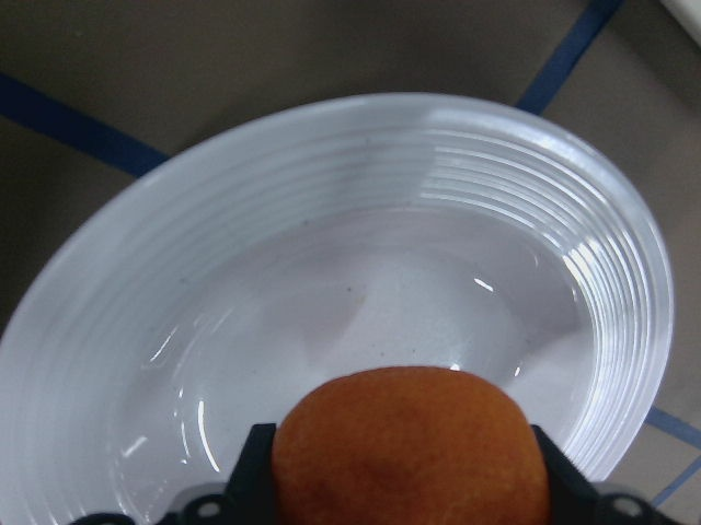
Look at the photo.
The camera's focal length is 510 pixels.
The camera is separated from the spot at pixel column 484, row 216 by 145 millimetres.
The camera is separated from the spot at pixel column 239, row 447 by 183 millimetres.
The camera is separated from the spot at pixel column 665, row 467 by 284 millimetres.
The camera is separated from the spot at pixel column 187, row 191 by 111 millimetres.
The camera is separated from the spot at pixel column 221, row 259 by 126 millimetres.
